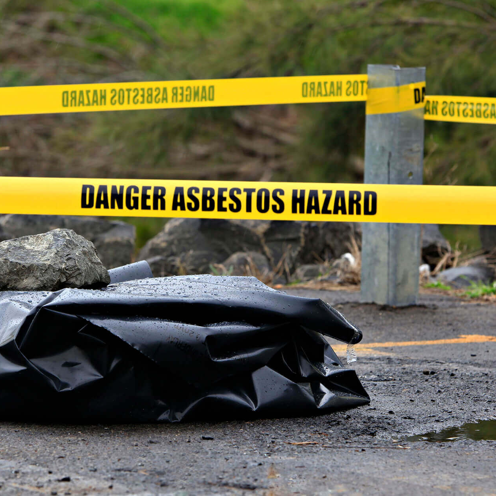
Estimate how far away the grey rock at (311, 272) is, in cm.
1657.8
